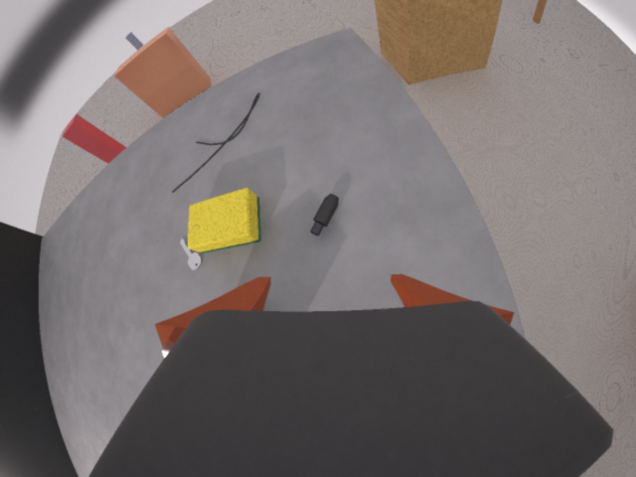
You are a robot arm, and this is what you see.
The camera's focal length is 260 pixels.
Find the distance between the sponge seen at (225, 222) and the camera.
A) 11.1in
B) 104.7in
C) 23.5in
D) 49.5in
A
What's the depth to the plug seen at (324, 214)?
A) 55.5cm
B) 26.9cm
B
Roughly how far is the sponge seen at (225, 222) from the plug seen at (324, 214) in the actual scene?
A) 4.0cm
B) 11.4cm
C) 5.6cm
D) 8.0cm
B
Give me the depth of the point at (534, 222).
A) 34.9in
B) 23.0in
A
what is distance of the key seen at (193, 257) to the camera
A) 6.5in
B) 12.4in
B
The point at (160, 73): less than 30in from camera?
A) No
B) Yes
A
